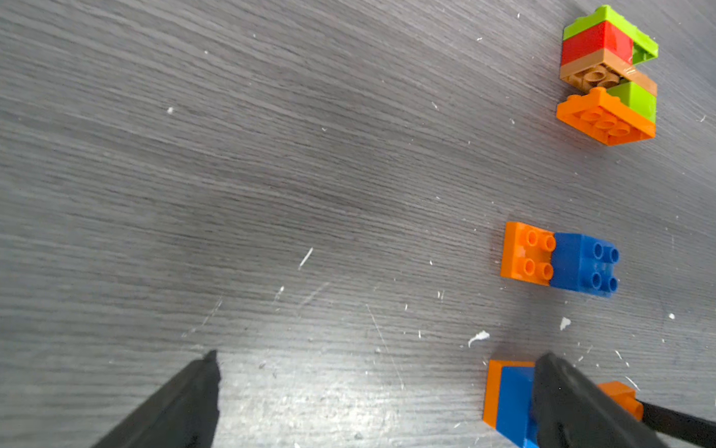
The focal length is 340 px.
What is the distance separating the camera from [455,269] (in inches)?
7.66

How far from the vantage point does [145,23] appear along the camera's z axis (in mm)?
132

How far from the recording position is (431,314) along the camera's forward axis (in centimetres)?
18.8

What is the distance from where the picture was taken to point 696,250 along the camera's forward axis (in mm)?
307

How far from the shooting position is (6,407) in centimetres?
12.1

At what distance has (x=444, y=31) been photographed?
0.628 feet

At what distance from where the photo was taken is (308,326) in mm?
161

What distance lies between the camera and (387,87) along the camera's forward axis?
17.6 centimetres

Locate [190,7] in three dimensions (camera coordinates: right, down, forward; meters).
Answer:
(-0.070, -0.085, 0.138)

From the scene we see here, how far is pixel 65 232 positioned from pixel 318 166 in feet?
0.316

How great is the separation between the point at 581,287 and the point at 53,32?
26.9cm

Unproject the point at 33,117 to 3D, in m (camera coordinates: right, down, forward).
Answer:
(-0.113, -0.035, 0.120)

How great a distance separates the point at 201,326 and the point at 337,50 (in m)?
0.132

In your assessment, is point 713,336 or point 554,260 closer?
point 554,260

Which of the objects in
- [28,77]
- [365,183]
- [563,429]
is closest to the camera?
[563,429]

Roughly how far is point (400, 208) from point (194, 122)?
0.103m

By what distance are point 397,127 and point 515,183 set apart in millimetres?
90

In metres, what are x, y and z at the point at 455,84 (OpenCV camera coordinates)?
(0.058, -0.078, 0.194)

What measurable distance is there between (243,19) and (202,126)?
1.95 inches

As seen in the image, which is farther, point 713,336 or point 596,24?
point 713,336

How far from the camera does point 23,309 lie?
122mm

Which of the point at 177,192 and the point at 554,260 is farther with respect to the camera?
the point at 554,260

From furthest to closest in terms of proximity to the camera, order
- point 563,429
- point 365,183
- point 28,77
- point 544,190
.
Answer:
point 544,190, point 365,183, point 28,77, point 563,429
